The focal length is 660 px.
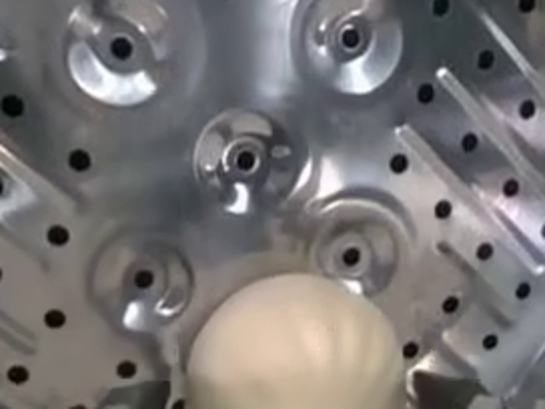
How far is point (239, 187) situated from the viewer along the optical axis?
216 mm

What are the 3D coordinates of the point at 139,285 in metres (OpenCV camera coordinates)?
(-0.044, 0.027, 0.216)

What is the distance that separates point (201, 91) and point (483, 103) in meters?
0.097

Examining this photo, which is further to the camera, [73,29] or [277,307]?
[277,307]

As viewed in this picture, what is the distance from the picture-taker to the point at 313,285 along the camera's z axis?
0.237 metres

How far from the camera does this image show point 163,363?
235 mm

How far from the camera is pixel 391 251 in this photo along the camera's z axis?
0.758ft

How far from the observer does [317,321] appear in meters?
0.229

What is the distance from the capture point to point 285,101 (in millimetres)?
214

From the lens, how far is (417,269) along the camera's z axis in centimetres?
23.5

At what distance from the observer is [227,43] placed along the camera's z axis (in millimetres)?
206

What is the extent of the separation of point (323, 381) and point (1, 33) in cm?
14.8

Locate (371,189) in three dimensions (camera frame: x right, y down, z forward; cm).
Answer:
(3.4, -0.5, 22.6)

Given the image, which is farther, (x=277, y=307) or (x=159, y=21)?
(x=277, y=307)

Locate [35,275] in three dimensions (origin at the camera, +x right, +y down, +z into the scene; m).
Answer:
(-0.075, 0.022, 0.206)

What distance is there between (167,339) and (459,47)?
140mm

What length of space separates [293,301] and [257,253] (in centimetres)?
2.4

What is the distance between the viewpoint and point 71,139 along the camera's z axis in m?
0.201

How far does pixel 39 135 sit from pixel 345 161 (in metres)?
0.097

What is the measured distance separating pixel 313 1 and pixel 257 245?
0.261ft
